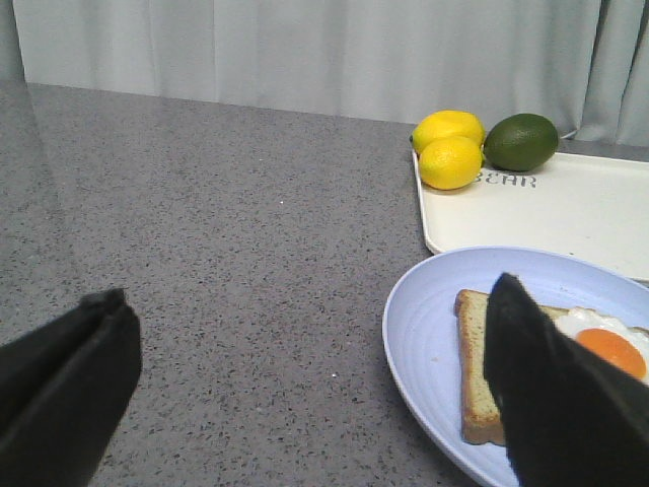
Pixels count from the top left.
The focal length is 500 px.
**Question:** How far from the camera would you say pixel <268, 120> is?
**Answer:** 69.7 centimeters.

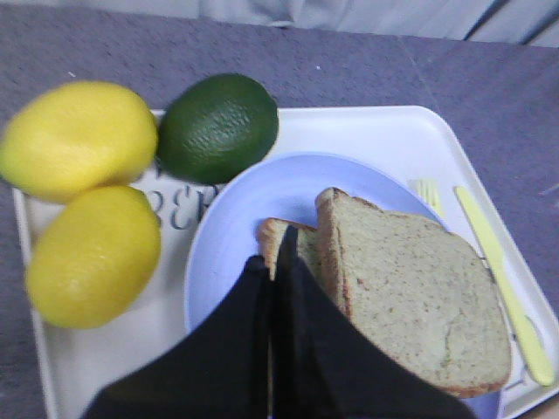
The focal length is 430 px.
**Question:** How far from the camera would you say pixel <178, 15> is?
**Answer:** 36.8 centimeters.

